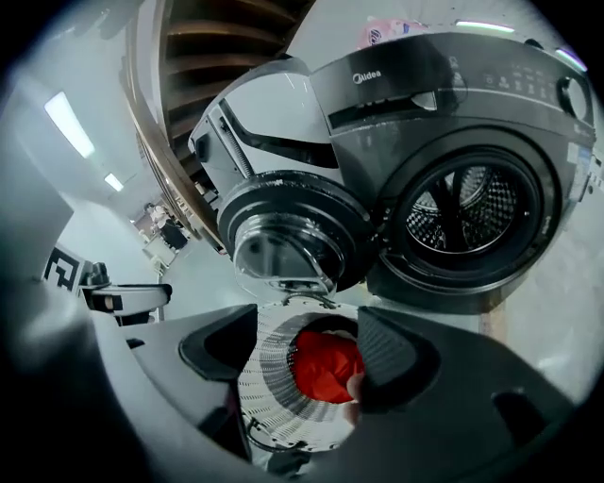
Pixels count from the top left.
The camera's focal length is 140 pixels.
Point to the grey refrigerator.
not visible
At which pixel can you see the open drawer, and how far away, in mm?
no open drawer visible
Check which of the red garment and the surface at column 209, row 142 is farther from the camera.
the surface at column 209, row 142
